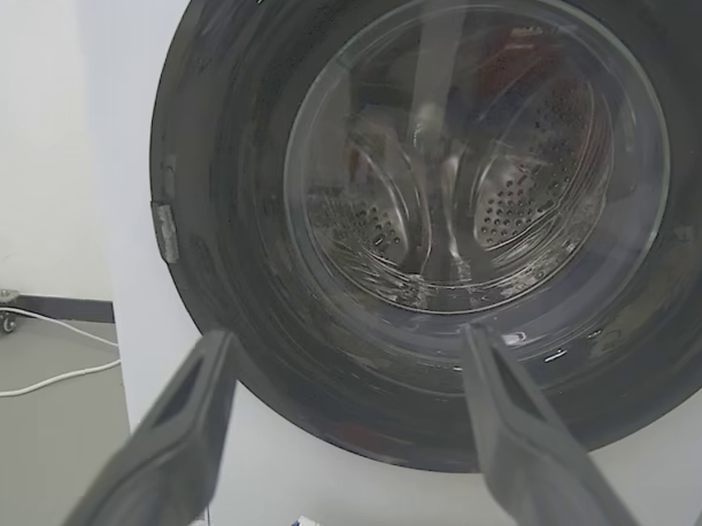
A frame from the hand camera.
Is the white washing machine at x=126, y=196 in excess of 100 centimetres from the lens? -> no
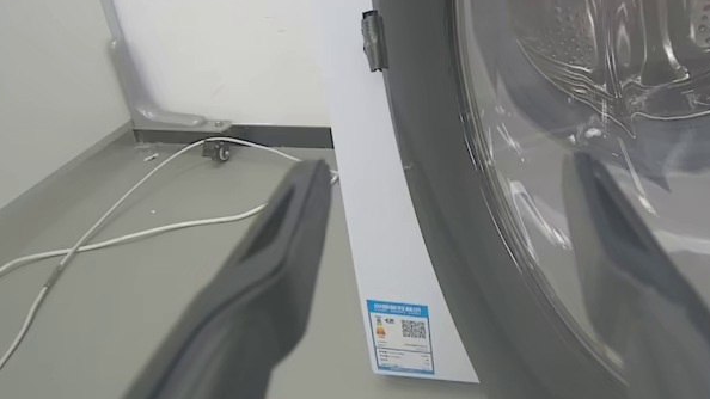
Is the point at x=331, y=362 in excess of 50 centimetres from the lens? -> yes
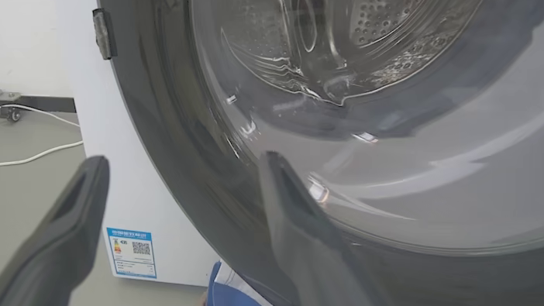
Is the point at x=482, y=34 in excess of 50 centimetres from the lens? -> no
